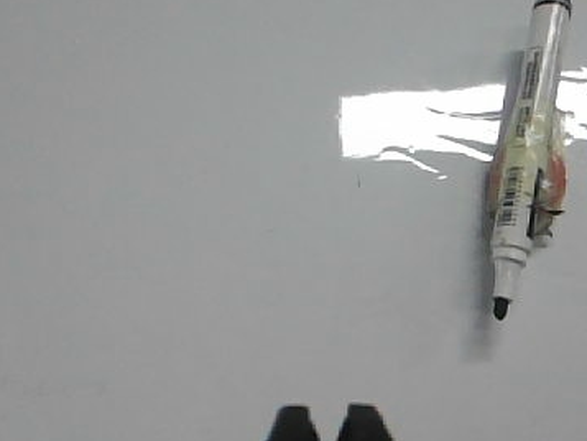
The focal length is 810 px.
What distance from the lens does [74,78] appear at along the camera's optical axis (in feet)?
1.139

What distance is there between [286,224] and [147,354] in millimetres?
72

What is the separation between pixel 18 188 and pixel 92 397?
9.1 cm

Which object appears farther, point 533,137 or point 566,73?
point 566,73

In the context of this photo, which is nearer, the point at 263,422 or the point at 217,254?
the point at 263,422

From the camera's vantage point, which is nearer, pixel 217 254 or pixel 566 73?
pixel 217 254

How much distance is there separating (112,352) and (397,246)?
11.5 cm

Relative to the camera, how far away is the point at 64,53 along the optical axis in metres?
0.352

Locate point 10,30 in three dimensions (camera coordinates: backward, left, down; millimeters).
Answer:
(-357, 121, -81)

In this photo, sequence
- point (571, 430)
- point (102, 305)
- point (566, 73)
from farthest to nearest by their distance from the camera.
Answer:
1. point (566, 73)
2. point (102, 305)
3. point (571, 430)

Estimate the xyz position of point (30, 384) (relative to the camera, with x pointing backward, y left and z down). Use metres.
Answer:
(-0.299, 0.095, 0.060)

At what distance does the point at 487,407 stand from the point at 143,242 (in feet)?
0.473

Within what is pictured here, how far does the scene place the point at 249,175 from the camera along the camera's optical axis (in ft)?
1.076

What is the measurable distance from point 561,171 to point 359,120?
8.3cm

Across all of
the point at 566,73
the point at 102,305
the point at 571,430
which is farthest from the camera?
the point at 566,73

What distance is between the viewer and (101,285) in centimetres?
31.3

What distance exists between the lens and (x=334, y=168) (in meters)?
0.328

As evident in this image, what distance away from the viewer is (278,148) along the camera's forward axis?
1.089ft

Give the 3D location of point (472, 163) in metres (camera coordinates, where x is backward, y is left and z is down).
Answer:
(-0.327, -0.073, -0.023)

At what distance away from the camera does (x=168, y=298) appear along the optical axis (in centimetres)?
31.0

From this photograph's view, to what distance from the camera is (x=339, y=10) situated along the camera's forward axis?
355 millimetres

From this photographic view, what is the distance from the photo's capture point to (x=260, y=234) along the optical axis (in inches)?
12.53

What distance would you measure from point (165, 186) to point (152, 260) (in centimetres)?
3.1
